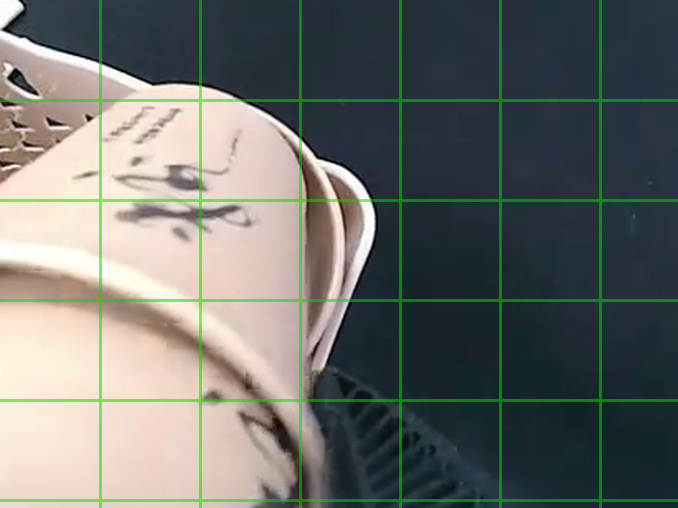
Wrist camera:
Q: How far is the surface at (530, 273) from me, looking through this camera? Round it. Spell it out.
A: Thirty-five centimetres.
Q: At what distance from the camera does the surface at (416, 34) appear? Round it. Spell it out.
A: Thirty-seven centimetres.
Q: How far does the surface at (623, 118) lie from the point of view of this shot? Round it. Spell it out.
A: Thirty-seven centimetres.
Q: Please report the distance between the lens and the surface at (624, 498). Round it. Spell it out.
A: Thirty-three centimetres.
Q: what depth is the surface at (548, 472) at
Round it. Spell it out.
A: Thirty-three centimetres.
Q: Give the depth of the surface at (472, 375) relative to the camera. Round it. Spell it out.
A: Thirty-three centimetres.
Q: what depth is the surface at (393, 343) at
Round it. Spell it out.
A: Thirty-three centimetres.
